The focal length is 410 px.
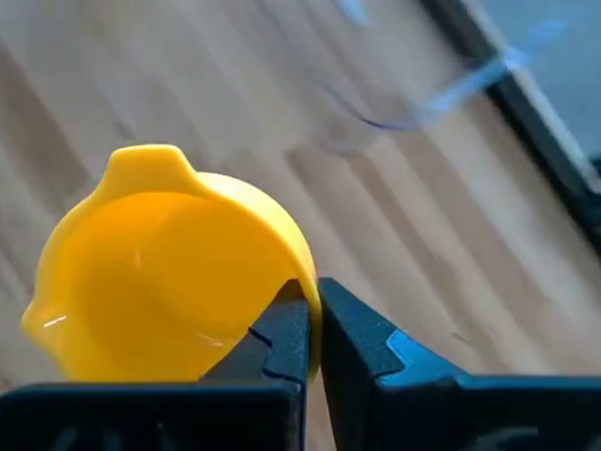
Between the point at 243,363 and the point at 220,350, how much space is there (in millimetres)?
71

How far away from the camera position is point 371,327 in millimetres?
77

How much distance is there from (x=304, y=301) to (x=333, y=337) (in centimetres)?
1.1

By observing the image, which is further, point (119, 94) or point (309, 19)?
point (309, 19)

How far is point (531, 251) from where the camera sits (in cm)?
36.5

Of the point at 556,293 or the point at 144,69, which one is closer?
the point at 144,69

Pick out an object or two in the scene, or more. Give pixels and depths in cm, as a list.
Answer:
- yellow measuring cup (160, 282): 12.6 cm

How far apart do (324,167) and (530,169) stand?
0.185 metres

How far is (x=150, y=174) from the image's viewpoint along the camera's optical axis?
8.9cm

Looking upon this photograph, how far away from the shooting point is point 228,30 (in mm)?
336

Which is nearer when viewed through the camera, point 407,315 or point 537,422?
point 537,422

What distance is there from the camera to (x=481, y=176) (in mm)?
363

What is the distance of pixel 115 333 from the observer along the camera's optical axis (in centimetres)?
11.7

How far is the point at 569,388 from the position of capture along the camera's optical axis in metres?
0.036

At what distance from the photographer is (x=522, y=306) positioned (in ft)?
1.181

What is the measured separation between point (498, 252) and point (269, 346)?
1.119ft

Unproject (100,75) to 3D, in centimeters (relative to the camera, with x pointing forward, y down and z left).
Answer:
(31.6, -12.1, 16.1)

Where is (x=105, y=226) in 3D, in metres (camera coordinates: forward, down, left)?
(0.111, 0.000, 0.055)
